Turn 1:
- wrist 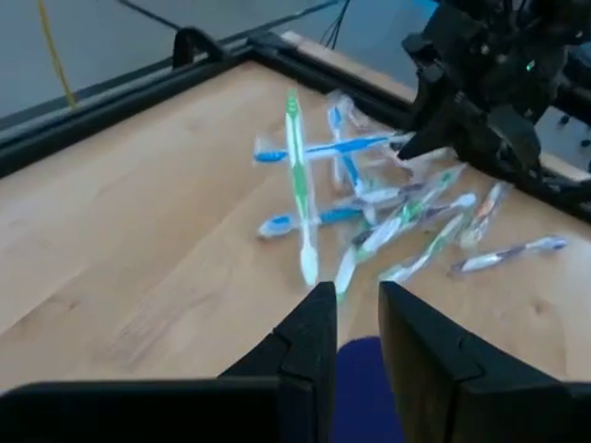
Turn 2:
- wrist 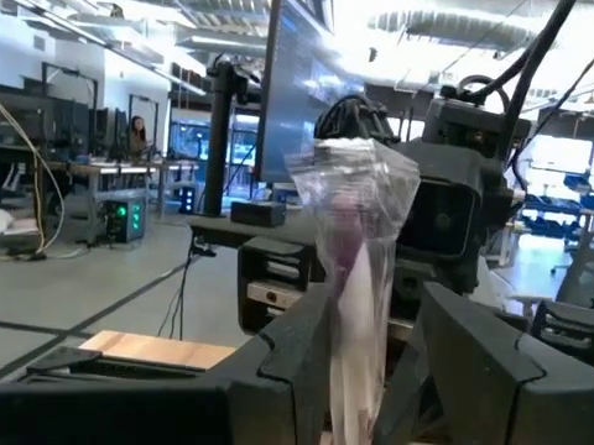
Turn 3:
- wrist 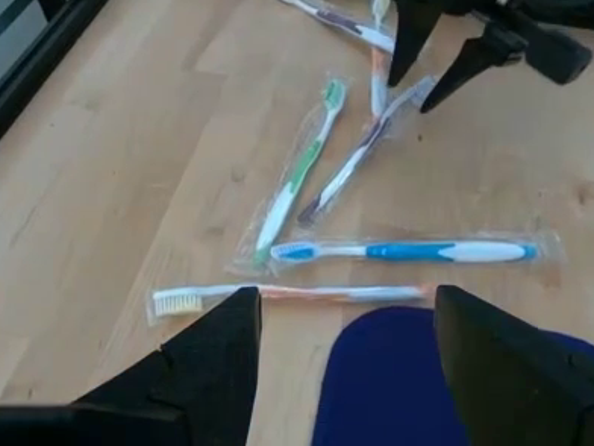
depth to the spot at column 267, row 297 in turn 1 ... 0.31 m
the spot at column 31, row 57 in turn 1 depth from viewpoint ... 2.04 m
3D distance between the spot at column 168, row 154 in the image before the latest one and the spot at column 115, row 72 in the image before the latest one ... 1.22 m
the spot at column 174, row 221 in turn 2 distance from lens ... 5.50 m
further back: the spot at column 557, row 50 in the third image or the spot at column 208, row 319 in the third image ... The spot at column 557, row 50 in the third image
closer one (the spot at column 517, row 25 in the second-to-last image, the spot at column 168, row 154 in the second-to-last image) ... The spot at column 517, row 25 in the second-to-last image
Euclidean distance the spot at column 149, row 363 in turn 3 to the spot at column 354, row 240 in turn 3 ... 0.28 m
